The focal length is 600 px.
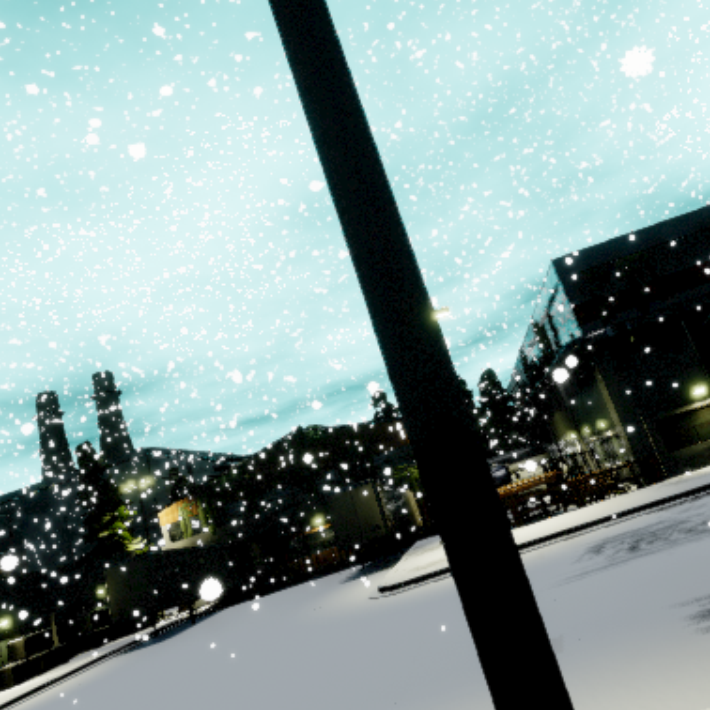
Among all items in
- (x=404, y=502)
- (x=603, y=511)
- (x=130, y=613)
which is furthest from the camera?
(x=404, y=502)

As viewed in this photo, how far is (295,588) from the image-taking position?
34.7 meters

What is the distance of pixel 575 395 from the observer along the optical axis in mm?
34230

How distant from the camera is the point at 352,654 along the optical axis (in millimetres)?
13677

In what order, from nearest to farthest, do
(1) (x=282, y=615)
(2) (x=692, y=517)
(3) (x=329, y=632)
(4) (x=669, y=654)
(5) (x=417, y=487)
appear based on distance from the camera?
1. (4) (x=669, y=654)
2. (2) (x=692, y=517)
3. (3) (x=329, y=632)
4. (1) (x=282, y=615)
5. (5) (x=417, y=487)

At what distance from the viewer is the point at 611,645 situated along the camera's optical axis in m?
8.58

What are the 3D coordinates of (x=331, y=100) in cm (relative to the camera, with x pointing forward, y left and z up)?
(187, 7, 80)

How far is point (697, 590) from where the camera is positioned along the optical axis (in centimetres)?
966

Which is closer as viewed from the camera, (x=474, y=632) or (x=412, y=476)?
(x=474, y=632)

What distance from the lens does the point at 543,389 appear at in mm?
36007

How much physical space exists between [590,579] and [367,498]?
17.6 metres

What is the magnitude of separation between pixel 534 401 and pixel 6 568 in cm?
3861

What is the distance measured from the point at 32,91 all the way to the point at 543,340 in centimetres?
3390

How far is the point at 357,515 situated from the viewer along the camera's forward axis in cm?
2973

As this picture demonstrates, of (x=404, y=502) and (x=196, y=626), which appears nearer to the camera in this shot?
(x=196, y=626)

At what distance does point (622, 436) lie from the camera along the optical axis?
1032 inches

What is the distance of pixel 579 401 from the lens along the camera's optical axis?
33.7 metres

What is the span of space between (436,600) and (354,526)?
43.4 feet

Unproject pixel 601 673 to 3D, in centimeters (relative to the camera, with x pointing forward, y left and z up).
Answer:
(770, -323, -412)

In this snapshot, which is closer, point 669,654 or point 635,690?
point 635,690

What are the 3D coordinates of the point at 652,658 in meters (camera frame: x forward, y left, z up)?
(7.60, -3.86, -3.90)

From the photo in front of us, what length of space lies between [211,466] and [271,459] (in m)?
37.2

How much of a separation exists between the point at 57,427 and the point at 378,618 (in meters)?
69.7
